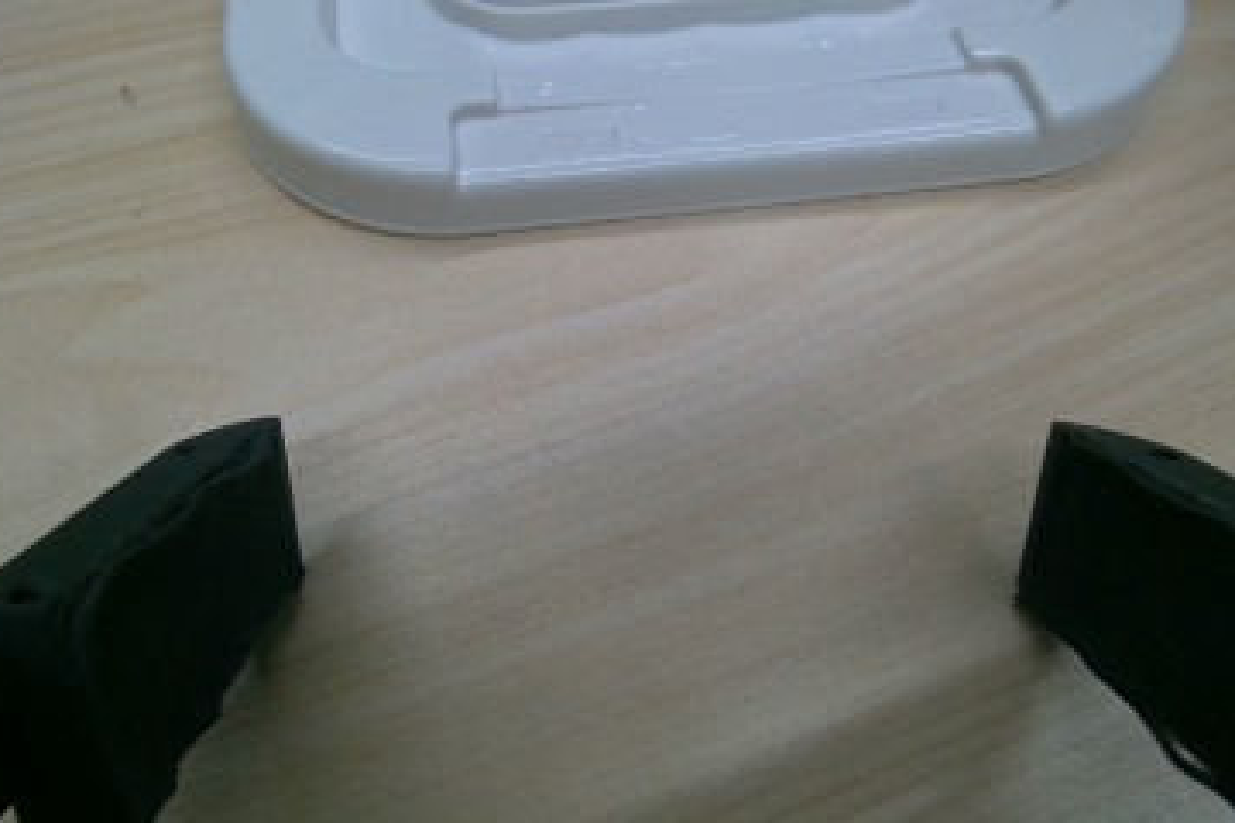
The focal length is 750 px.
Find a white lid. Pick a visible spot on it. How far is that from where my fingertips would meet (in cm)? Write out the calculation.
Where the fingertips would meet: at (661, 454), depth ≈ 11.2 cm
White lid: at (454, 114), depth ≈ 11.6 cm
Forward = object depth − fingertip depth = 11.6 − 11.2 = 0.4 cm
Right of the fingertips ≈ -3.2 cm
Down from the fingertips ≈ -5.3 cm
Total distance = √(forward² + right² + down²) = √(0.4² + (-3.2)² + (-5.3)²) = 6.2 cm
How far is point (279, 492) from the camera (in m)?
0.082
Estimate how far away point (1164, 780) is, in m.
0.086
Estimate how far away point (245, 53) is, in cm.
12.1
